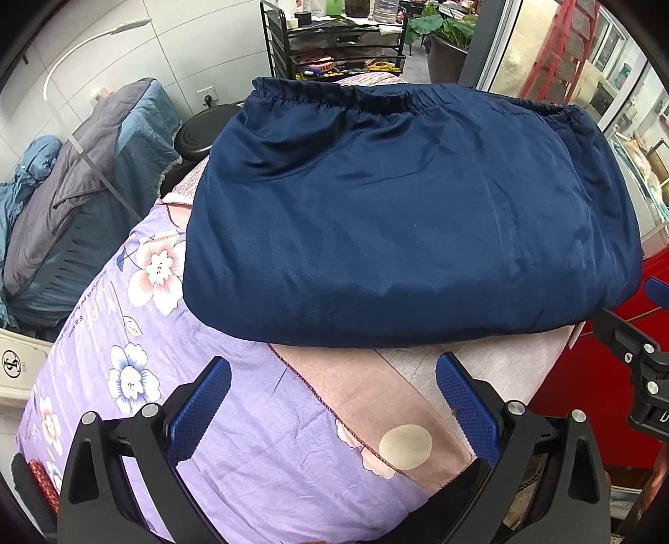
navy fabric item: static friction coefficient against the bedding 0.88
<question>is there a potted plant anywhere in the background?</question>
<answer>Yes, there's a leafy potted plant near the top.</answer>
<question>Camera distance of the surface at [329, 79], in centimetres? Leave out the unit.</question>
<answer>56.4</answer>
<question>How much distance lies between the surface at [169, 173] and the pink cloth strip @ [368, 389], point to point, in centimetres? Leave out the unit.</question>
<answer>106.6</answer>
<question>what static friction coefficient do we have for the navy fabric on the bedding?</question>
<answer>0.88</answer>
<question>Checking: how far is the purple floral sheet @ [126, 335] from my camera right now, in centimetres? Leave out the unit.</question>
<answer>35.0</answer>
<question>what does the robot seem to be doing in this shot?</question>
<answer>Handling or folding fabric, by the look of it</answer>
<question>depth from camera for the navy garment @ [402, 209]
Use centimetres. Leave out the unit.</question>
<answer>18.3</answer>
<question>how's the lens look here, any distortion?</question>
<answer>Wide-angle, with fisheye curving and dark corners</answer>
